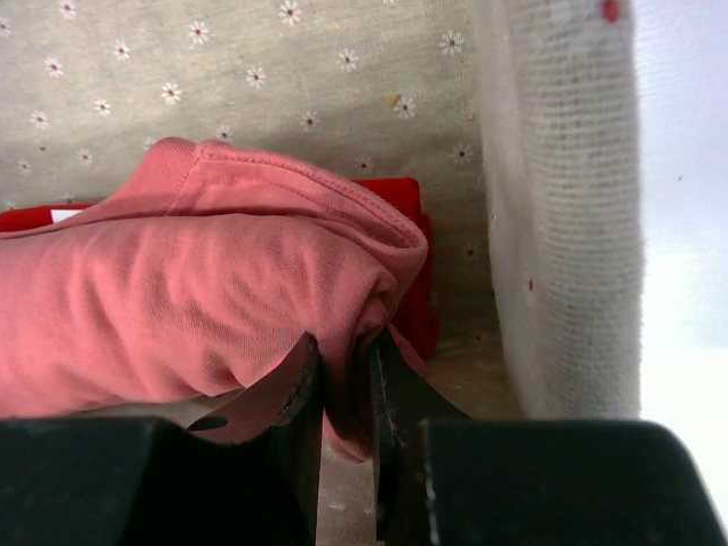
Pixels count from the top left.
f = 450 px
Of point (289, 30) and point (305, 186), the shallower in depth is point (305, 186).
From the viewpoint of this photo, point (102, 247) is 16.4 cm away.
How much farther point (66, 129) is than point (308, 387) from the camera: 17.1 cm.
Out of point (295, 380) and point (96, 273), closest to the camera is point (295, 380).
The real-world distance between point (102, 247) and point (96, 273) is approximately 1.0 cm.
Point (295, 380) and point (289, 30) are 18.6 cm apart.
